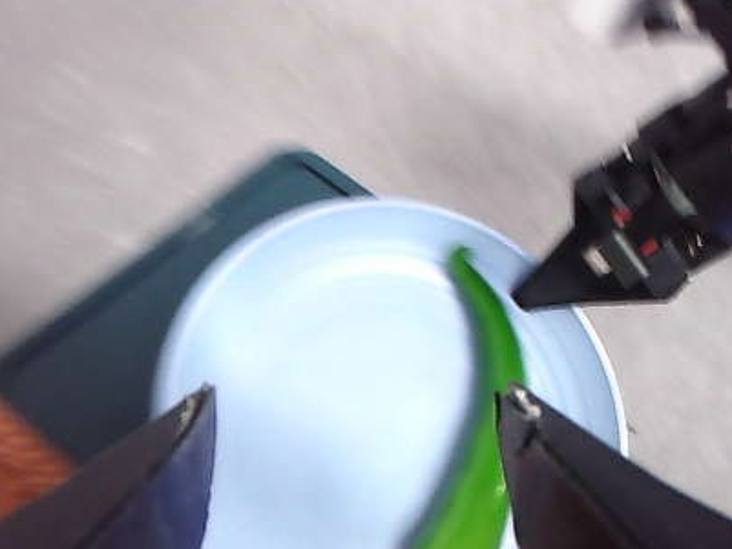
Q1. Operator check: the plate at x=313, y=391 left or right of TCP?
Options: left | right
A1. left

Q2. Moving forward 4.3 in along where it's aimed, does the hand stay short of the plate at x=313, y=391?
Options: No | Yes
A2. Yes

